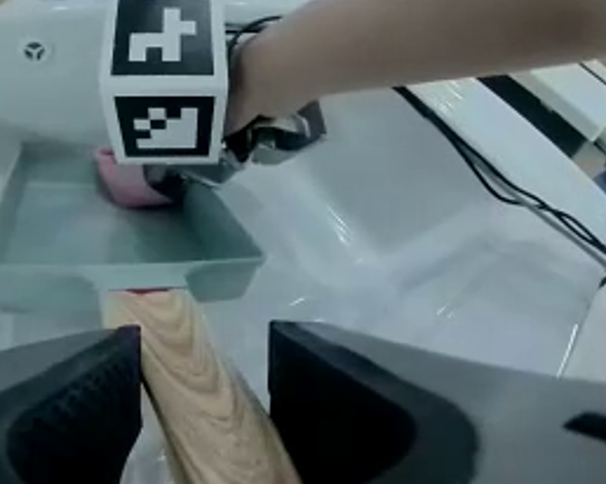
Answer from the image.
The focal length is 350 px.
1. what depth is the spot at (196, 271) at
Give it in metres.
0.184m.
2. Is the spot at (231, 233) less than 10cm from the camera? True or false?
False
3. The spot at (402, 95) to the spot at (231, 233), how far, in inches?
Around 7.9in, point to point.
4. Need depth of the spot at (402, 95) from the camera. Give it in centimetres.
The camera is 31.0cm from the spot at (402, 95).
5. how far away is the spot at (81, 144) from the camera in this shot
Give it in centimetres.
28.7cm, roughly.
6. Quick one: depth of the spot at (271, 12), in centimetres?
The camera is 33.3cm from the spot at (271, 12).
